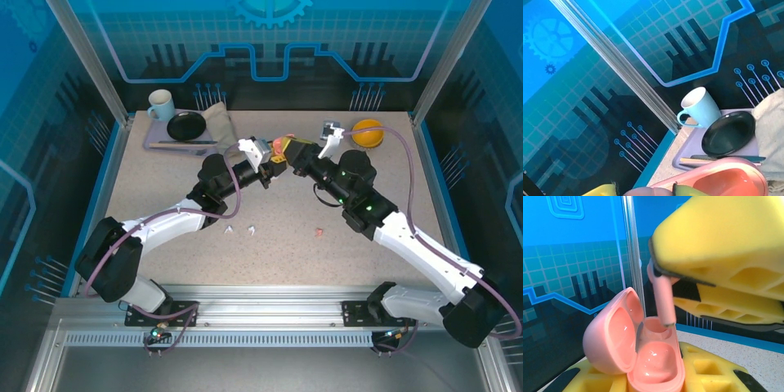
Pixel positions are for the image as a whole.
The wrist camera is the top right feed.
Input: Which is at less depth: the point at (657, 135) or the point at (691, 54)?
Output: point at (691, 54)
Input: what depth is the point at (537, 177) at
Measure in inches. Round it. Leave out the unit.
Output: 27
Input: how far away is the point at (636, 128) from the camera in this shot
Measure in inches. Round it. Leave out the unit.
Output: 35
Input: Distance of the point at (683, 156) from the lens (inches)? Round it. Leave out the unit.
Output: 30
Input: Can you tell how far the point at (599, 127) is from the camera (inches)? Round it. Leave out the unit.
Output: 32
